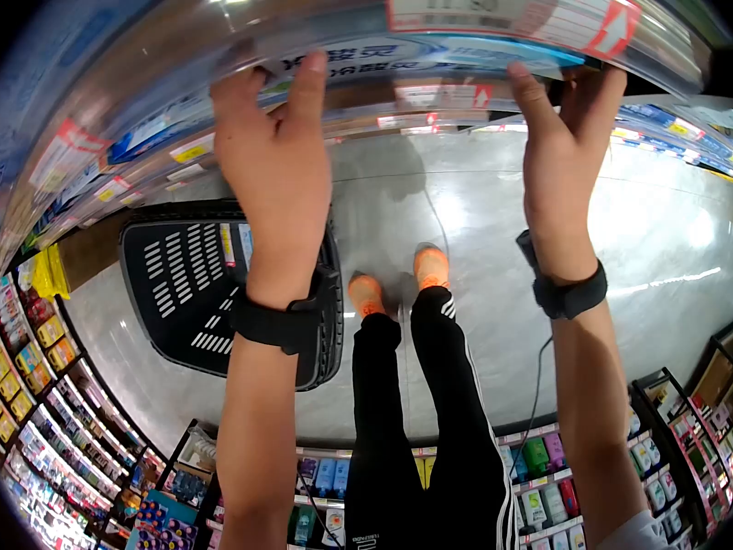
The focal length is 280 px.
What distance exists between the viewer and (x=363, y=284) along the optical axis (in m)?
0.862

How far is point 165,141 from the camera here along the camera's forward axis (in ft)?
0.741

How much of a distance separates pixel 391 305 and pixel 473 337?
1.080 feet

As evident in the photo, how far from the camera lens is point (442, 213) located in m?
0.809

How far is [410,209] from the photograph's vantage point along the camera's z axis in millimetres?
810

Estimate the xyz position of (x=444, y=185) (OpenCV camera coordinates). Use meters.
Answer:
(0.227, -0.263, 0.772)

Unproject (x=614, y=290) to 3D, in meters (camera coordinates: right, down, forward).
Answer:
(1.009, 0.063, 0.815)

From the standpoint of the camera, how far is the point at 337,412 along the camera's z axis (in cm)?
126.6

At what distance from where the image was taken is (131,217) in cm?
44.1

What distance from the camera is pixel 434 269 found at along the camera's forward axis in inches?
32.20

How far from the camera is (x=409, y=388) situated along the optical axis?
114.7 cm

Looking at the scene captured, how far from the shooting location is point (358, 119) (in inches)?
15.80

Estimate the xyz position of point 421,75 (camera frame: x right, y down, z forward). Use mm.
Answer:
(47, -175, 199)
